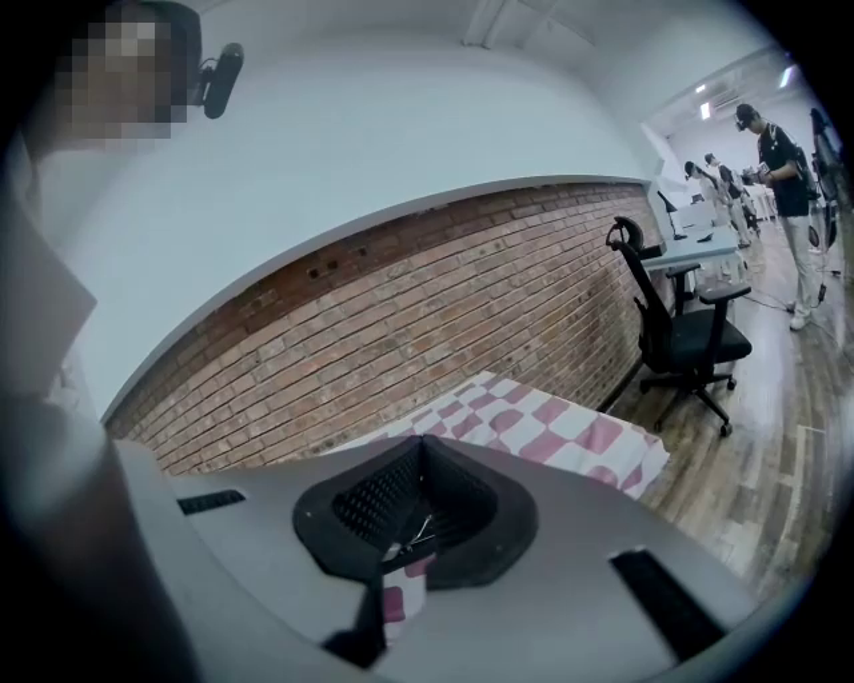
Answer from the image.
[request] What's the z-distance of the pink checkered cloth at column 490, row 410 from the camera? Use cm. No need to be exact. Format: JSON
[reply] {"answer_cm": 53}
